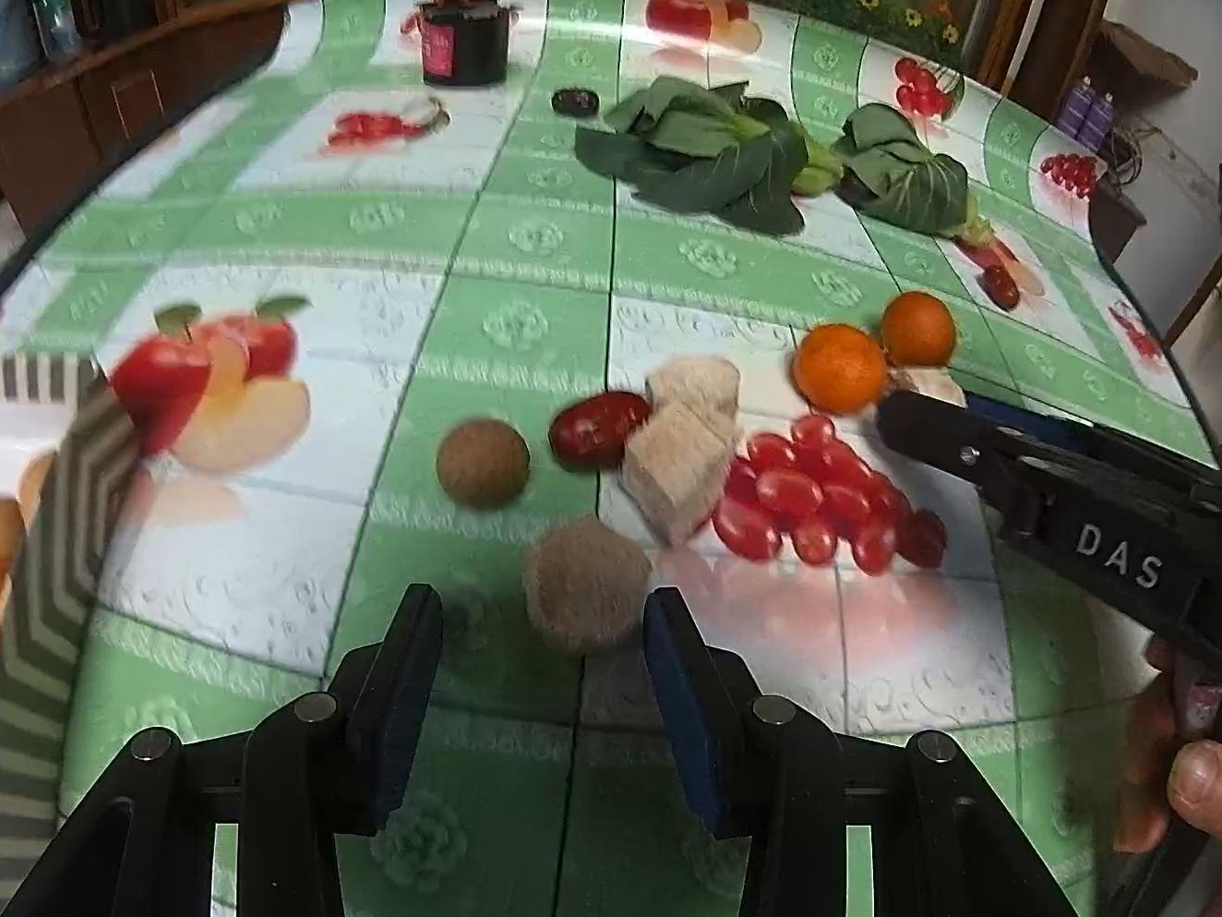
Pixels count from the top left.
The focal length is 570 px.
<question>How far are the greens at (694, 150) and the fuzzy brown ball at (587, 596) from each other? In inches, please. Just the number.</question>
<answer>8</answer>
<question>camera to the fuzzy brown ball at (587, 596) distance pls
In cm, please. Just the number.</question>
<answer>12</answer>
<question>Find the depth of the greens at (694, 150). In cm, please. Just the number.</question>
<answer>23</answer>
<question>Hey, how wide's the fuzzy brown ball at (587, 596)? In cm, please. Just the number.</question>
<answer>3</answer>
